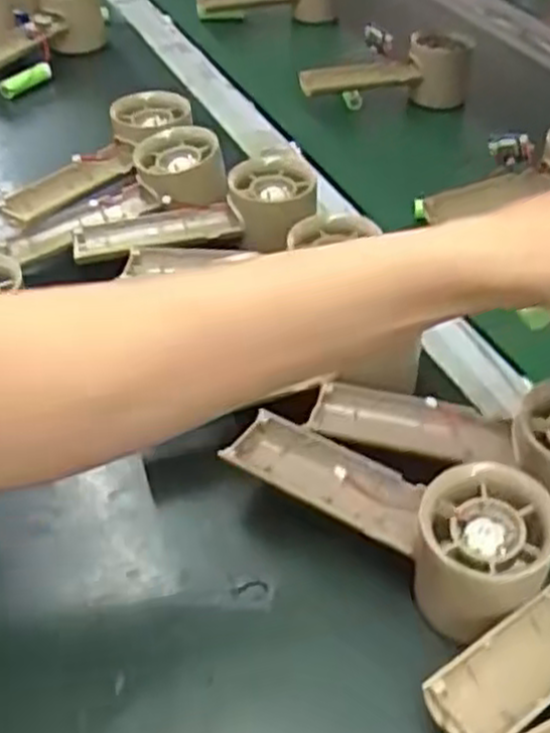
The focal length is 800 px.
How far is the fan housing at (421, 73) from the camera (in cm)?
74.1
